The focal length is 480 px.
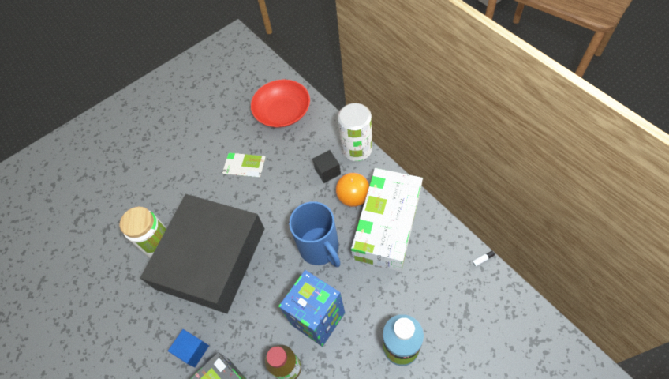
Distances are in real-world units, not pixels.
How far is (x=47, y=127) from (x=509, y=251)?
6.523ft

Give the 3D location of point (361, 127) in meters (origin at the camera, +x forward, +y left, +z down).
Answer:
(0.944, -0.053, -0.121)

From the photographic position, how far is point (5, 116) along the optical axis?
220.4 cm

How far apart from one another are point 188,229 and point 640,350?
1.259 metres

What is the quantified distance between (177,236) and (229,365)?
265 mm

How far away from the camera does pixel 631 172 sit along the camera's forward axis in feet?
3.220

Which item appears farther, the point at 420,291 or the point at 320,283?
the point at 420,291

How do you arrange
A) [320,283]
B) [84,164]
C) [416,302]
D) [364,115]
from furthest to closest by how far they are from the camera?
[84,164], [364,115], [416,302], [320,283]

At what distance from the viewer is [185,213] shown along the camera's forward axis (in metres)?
0.940

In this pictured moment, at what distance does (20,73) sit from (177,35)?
2.536ft

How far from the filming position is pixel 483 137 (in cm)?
132.6

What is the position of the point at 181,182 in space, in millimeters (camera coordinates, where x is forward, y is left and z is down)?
(1059, 335, -15)

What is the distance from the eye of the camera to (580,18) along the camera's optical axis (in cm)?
158.2

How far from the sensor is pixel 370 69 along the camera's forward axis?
160.6cm

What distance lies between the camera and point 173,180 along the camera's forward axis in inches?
41.88

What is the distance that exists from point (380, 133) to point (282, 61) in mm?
725

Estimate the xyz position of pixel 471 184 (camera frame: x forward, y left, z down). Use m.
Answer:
(1.534, -0.433, -0.016)

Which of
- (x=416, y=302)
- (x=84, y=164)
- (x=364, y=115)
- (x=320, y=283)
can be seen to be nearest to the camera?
(x=320, y=283)

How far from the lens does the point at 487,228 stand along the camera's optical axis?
1.631m

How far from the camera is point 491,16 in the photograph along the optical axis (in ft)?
5.928

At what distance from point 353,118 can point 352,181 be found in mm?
126

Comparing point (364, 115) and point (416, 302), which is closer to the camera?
point (416, 302)

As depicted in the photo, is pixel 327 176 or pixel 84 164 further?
pixel 84 164
